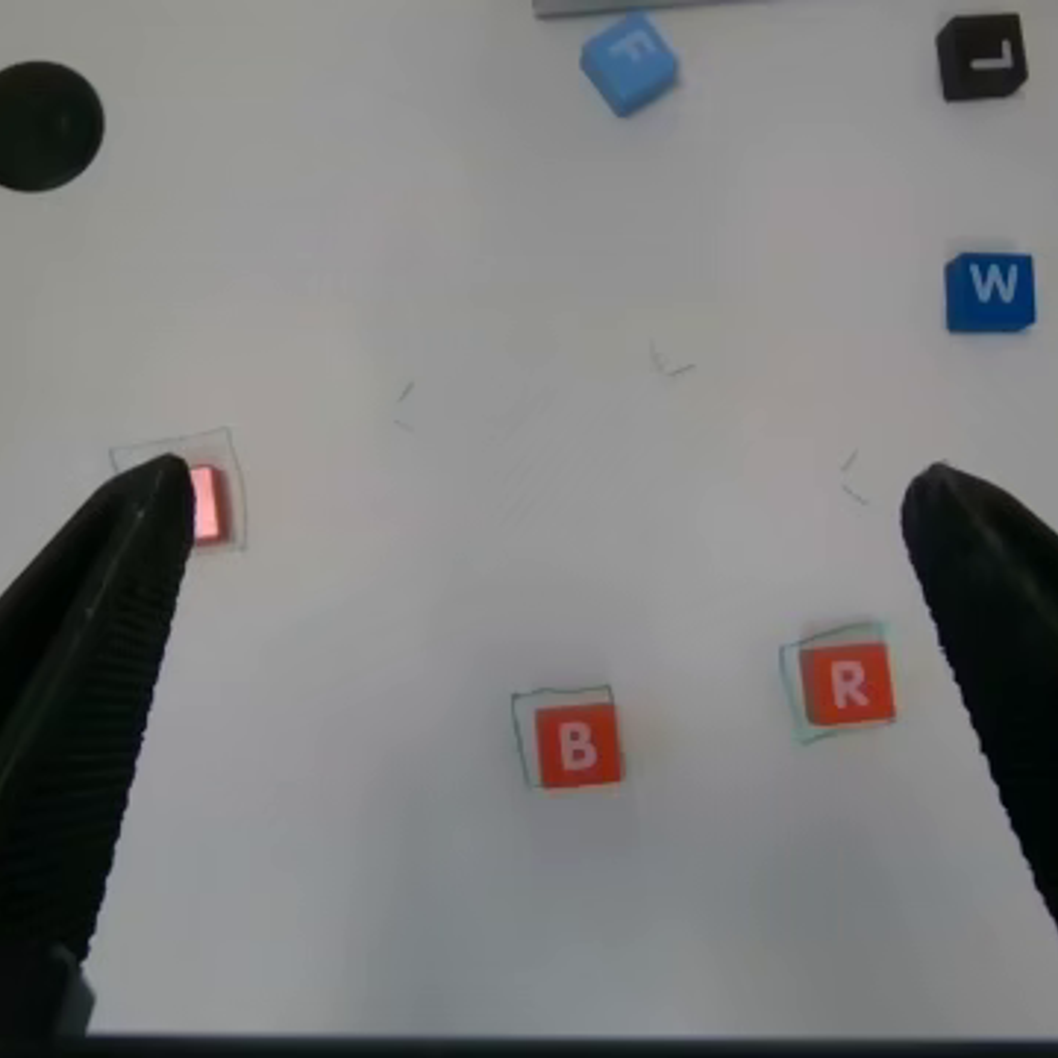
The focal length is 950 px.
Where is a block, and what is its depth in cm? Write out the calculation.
Pixel: (977, 54)
Edges: (939, 61), (1023, 52)
Size in the image = √((1023 - 939)² + (61 - 52)²) = 84 px
Actual size ≈ 3.3 cm
Distance from the camera = focal length × actual size / size in the image = 950 × 3.3 / 84 = 37.3 cm
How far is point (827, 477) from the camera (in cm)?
38.9
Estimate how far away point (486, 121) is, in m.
0.403
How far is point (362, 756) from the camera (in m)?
0.373
